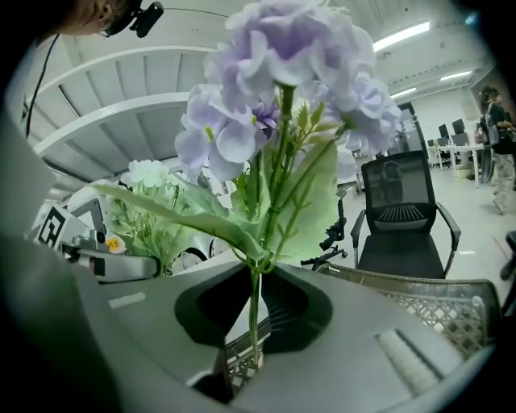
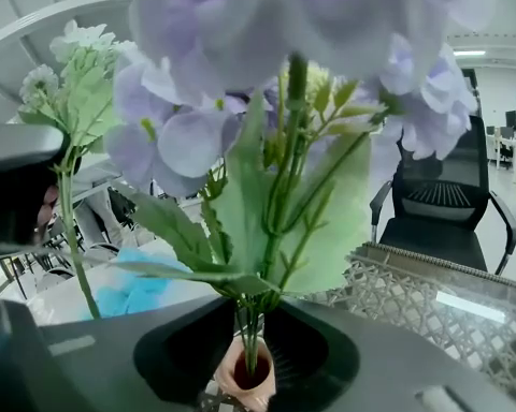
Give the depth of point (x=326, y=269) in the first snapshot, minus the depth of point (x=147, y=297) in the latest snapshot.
7.5 centimeters.
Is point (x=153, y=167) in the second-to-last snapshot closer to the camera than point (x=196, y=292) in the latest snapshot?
Yes.
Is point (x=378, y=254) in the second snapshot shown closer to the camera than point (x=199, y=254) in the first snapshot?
Yes.
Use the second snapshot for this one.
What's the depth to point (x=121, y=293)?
33.4 centimeters.
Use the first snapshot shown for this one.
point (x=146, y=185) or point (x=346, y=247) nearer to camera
Point (x=146, y=185).
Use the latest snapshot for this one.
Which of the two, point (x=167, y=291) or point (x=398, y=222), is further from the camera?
Point (x=398, y=222).
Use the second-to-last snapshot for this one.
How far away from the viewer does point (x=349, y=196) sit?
273.6 centimeters.
